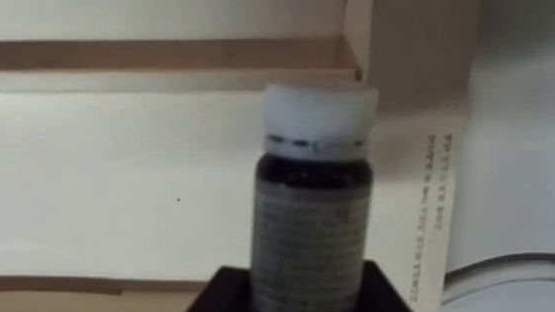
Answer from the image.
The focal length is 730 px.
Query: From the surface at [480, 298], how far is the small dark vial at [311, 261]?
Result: 17.8 cm.
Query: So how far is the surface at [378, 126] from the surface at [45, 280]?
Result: 14.1 cm.
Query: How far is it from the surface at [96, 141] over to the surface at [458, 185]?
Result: 14.1 cm.
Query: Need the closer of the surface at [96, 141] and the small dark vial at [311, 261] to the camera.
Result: The small dark vial at [311, 261].
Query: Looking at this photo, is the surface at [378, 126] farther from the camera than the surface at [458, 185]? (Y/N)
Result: N.
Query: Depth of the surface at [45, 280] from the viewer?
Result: 27.9 cm.
